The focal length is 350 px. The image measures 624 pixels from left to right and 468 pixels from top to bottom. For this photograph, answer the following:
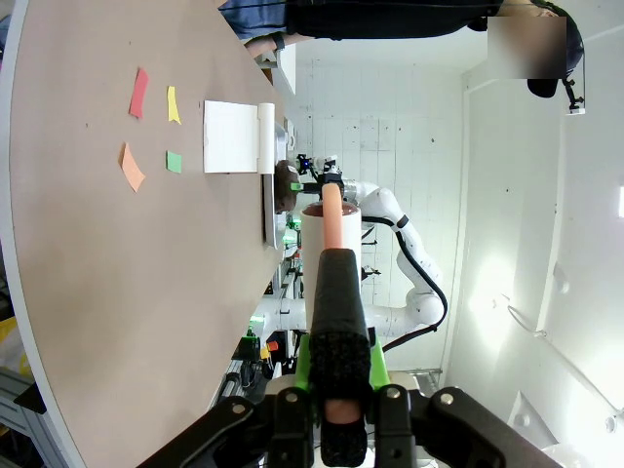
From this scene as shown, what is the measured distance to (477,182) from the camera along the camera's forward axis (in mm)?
3475

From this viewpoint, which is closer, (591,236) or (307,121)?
(591,236)

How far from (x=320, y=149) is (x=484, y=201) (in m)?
1.879

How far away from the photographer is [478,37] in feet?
8.654

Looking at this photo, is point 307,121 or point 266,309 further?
point 307,121

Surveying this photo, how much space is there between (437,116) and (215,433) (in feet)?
13.840

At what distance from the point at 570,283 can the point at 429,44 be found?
8.526ft

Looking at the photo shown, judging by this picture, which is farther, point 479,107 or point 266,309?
point 479,107

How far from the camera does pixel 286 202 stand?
1.089 metres

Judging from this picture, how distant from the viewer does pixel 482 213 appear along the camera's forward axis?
3376mm

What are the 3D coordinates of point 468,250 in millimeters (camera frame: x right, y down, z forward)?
(1762, 120, 3717)

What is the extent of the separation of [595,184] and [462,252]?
234.5cm

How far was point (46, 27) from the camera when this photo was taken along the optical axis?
0.482 ft

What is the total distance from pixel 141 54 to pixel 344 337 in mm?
314

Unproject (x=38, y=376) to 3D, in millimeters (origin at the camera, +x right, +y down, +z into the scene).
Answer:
(-175, 88, 166)

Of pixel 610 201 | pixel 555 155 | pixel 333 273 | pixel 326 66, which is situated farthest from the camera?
pixel 326 66

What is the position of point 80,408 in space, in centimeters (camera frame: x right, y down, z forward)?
(-16.8, 12.2, 19.7)

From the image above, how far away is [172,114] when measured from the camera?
35.7 cm

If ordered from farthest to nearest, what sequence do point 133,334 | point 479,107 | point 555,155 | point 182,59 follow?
point 479,107 → point 555,155 → point 182,59 → point 133,334

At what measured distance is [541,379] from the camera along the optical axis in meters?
2.106

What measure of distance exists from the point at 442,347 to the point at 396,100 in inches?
121.07

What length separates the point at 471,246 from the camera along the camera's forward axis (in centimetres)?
365.0

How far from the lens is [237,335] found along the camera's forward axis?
0.664 metres
